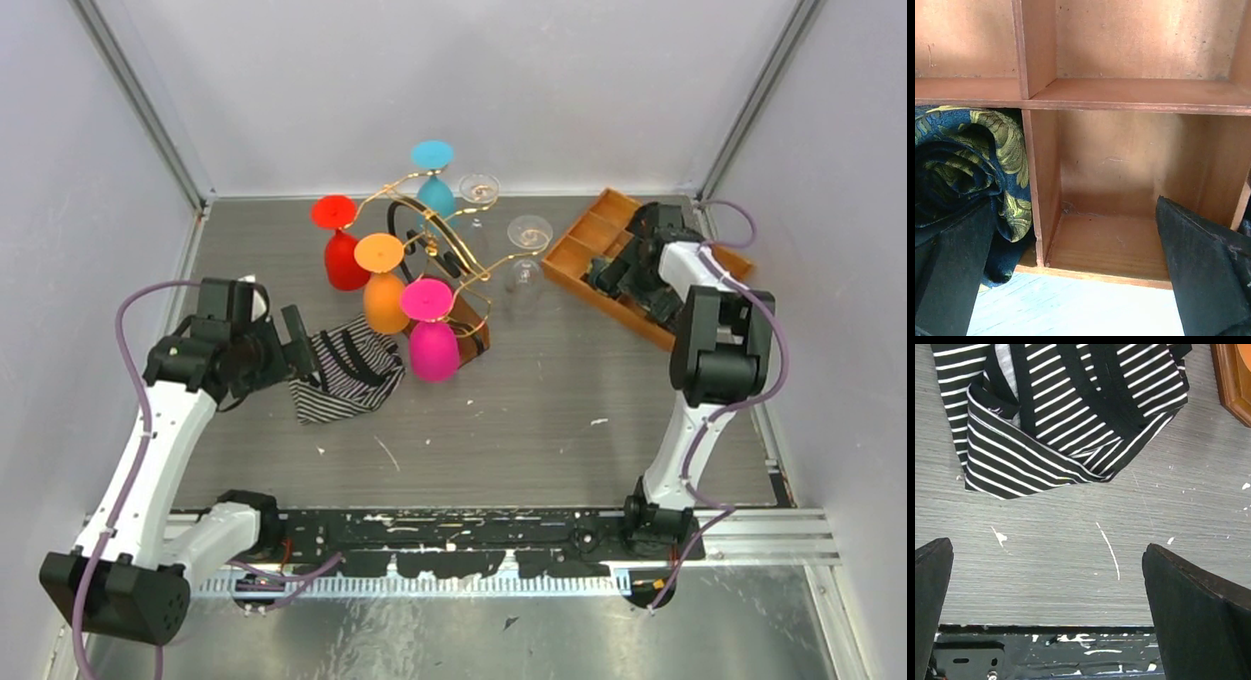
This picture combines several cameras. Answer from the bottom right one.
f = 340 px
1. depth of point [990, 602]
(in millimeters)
335 millimeters.
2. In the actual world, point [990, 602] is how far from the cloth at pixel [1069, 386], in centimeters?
21.9 centimeters.
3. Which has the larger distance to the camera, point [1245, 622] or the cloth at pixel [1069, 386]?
The cloth at pixel [1069, 386].
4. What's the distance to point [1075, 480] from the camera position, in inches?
12.0 inches.
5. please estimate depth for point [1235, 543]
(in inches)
16.8 inches.
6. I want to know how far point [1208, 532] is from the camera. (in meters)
0.404 meters.
